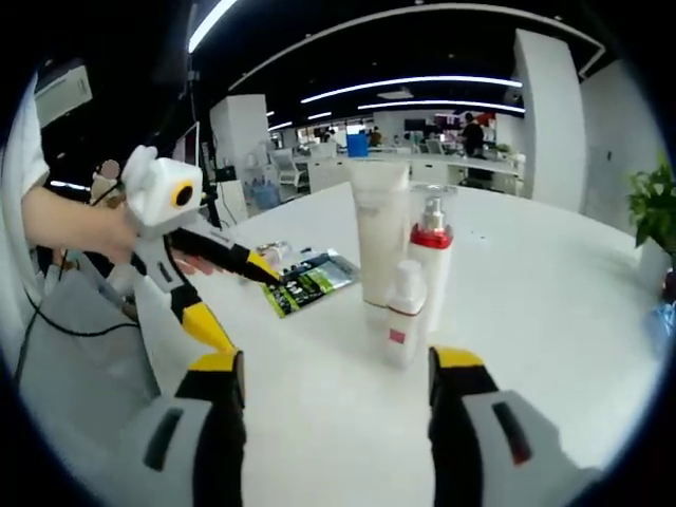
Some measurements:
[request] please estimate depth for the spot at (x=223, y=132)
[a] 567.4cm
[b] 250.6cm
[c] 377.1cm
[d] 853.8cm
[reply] c
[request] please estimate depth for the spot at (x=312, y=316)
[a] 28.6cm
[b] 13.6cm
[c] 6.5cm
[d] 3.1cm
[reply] a
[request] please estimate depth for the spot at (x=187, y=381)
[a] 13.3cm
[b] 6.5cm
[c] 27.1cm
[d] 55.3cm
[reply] b
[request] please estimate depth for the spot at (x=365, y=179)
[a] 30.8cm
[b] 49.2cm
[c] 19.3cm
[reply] c
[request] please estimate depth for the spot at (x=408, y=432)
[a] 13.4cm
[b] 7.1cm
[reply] a
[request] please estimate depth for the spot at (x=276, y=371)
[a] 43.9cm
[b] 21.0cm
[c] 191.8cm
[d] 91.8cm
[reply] b
